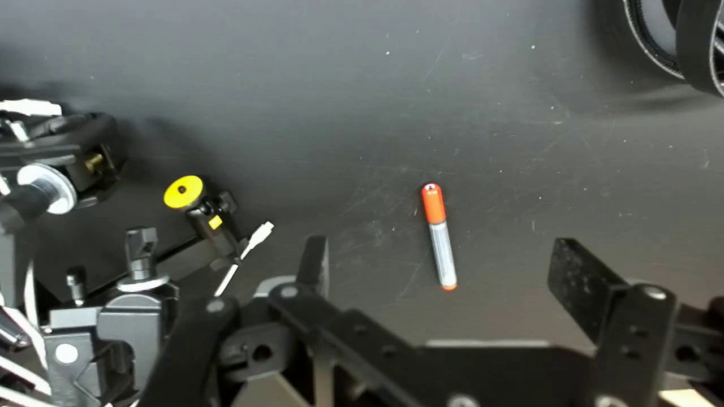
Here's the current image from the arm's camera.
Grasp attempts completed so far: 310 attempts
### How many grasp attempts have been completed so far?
310 attempts

### What's the camera's distance to the spot at 525,315? A rough figure will do.
20 inches

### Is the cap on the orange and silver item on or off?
The cap is on.

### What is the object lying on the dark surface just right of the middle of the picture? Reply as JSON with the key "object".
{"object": "marker pen"}

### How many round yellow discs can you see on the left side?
There is one round yellow disc.

### depth of the pen at 440,237
A rough figure will do.
16 inches

### distance from camera to the spot at 625,95? A rough figure will do.
15 inches

